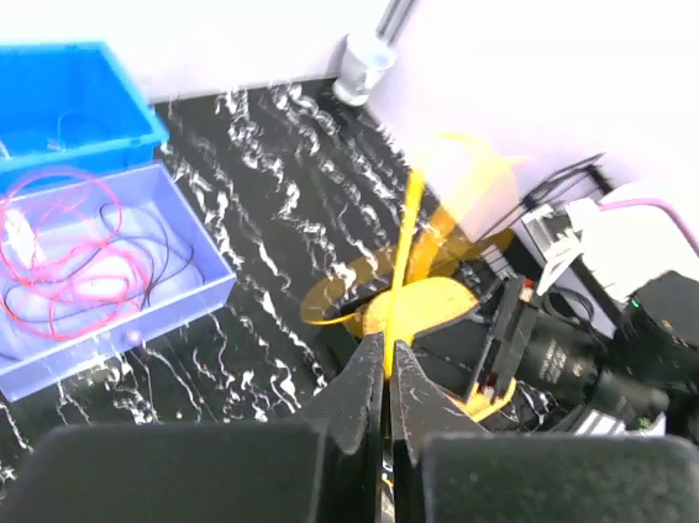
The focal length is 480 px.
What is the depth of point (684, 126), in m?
0.61
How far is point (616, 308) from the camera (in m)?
0.54
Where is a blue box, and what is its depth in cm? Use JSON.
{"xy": [157, 260], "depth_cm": 56.5}
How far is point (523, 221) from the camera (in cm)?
37.4
